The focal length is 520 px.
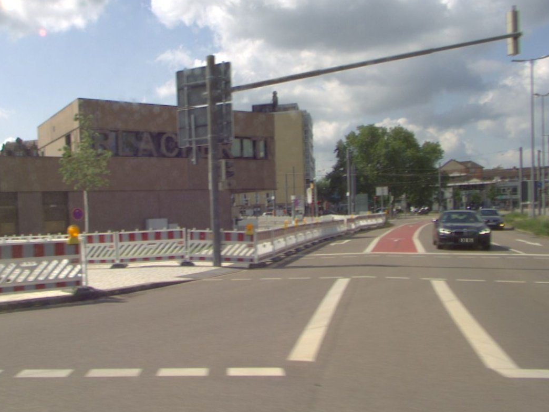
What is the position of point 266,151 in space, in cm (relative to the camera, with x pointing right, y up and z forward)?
(-60, 338, 3355)

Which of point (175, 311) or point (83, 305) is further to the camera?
point (83, 305)

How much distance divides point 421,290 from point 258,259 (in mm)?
6741

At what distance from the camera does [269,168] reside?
33.4 meters

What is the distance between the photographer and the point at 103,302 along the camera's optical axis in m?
8.98

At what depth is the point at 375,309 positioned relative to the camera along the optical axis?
7985 millimetres

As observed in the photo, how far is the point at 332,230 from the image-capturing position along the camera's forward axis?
32487 millimetres

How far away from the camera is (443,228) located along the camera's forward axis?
20.6 meters

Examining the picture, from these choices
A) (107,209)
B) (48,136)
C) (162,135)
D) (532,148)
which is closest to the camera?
(107,209)

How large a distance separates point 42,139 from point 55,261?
23950mm

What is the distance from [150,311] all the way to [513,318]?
5.12 m

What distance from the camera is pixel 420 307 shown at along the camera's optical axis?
8185mm

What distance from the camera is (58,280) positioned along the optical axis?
955 centimetres

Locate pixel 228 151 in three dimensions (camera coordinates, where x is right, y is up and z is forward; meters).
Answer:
(-2.87, 3.21, 31.53)

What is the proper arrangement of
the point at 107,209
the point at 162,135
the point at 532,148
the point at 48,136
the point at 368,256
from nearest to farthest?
the point at 368,256
the point at 107,209
the point at 162,135
the point at 48,136
the point at 532,148

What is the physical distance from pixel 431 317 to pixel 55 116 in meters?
27.5

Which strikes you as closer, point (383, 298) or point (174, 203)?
point (383, 298)

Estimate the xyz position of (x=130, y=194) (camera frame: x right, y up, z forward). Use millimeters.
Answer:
(-7875, 617, 27363)

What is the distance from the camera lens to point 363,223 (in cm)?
4233

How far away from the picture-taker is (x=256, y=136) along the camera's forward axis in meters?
32.9

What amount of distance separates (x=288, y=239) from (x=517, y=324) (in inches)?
536

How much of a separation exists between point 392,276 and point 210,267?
5712mm

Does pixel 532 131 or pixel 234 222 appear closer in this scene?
pixel 234 222
